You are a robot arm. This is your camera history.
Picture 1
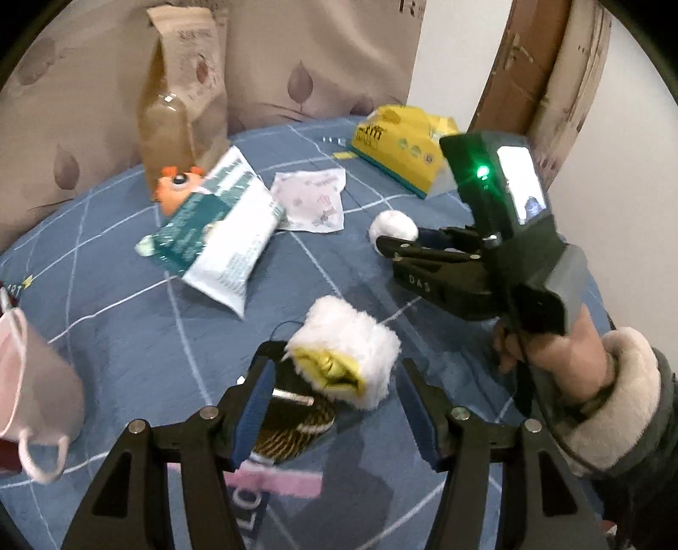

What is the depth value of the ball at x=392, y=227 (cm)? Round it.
It's 23 centimetres away.
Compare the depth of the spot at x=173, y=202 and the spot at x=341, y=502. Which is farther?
Probably the spot at x=173, y=202.
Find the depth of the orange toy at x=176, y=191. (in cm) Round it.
It's 17 centimetres away.
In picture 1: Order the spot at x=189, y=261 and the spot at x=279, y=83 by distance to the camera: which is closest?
It looks like the spot at x=189, y=261 is nearer.
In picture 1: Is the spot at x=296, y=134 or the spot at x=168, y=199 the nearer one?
The spot at x=168, y=199 is nearer.
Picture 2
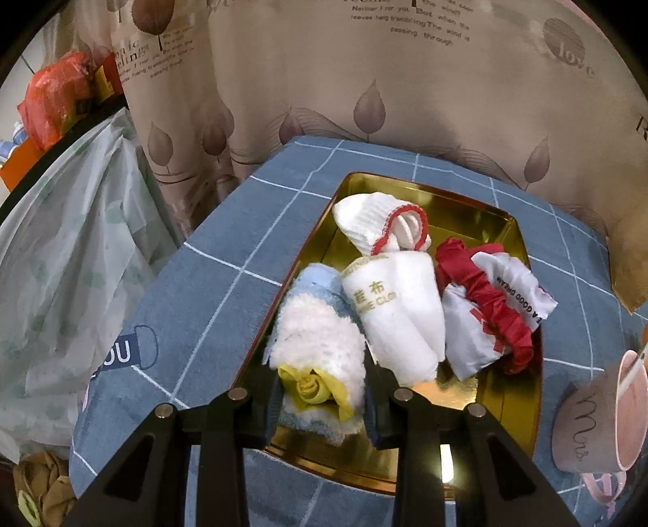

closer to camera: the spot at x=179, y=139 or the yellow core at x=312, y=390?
The yellow core at x=312, y=390, I think.
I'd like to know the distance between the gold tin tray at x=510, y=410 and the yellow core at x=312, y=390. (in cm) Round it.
Approximately 14 centimetres.
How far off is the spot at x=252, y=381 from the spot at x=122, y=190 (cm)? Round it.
About 57 centimetres.
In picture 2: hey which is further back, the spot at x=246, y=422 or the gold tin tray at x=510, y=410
The gold tin tray at x=510, y=410, I'd say.
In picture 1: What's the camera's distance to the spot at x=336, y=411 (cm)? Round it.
Its depth is about 15 centimetres.
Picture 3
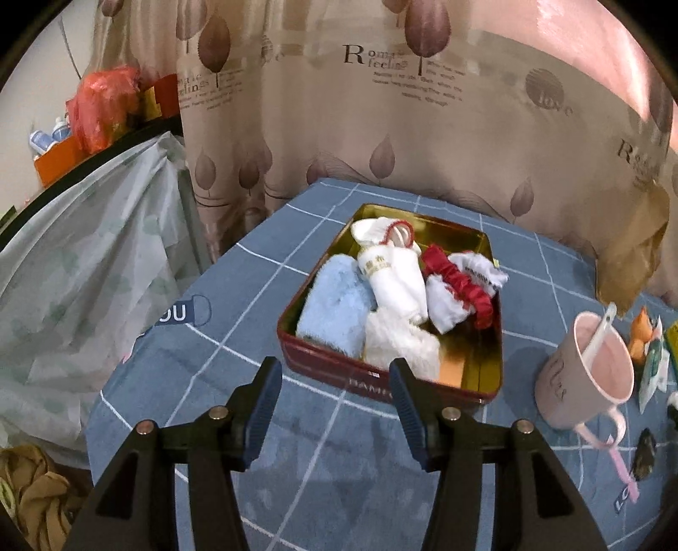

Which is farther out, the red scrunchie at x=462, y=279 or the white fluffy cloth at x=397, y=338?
I think the red scrunchie.
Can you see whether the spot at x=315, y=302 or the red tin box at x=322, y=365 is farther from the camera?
Probably the spot at x=315, y=302.
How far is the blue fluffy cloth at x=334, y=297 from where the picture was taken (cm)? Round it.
It's roughly 23 centimetres from the lens.
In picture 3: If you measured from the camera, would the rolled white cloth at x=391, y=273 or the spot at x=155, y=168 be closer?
The rolled white cloth at x=391, y=273 is closest.
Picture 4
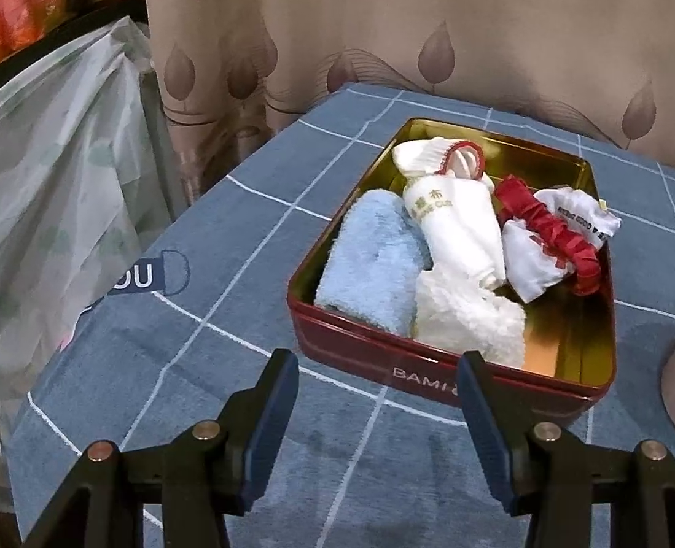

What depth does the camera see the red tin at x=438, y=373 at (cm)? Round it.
Close to 17 centimetres.
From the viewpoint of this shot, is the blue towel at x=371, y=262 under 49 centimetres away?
Yes
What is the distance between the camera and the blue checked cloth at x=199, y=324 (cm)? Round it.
Maybe 24 centimetres.
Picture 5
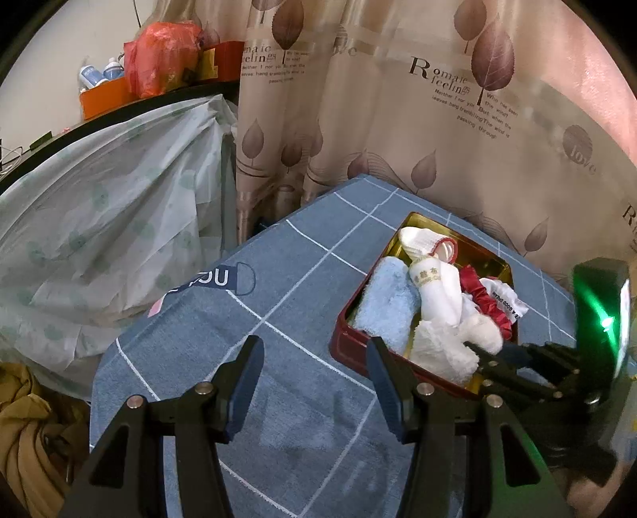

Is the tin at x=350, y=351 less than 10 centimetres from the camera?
No
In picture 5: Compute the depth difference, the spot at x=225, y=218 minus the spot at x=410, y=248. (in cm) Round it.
It's 42 centimetres deeper.
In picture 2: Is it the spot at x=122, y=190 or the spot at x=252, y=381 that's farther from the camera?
Probably the spot at x=122, y=190.
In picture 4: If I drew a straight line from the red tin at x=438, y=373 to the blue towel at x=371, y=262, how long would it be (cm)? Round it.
That's roughly 8 centimetres.
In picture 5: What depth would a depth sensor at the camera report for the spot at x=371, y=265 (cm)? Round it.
30 centimetres or so.
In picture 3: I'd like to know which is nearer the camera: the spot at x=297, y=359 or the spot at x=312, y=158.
I'd say the spot at x=297, y=359.
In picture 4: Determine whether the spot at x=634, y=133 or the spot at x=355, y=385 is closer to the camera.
The spot at x=355, y=385 is nearer.
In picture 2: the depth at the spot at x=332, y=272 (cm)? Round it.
It's about 16 centimetres away.
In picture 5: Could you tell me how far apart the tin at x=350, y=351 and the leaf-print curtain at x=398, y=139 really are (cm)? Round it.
Looks like 43 centimetres.
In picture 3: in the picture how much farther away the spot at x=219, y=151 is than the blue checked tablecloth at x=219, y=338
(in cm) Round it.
It's 23 centimetres farther away.
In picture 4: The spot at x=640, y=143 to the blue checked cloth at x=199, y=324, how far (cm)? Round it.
About 55 centimetres, straight-line.
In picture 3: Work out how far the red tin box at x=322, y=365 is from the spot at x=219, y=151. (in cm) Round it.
Somewhere around 51 centimetres.
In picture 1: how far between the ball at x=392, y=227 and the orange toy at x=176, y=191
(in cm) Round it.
It comes to 19 centimetres.
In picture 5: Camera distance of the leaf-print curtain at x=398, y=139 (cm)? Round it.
Close to 42 centimetres.
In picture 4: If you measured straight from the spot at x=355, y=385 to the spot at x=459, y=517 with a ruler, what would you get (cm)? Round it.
Just about 9 centimetres.
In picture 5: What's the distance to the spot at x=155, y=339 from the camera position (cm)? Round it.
19 centimetres from the camera.
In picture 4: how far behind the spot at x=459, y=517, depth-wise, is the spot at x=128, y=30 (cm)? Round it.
35 centimetres farther.
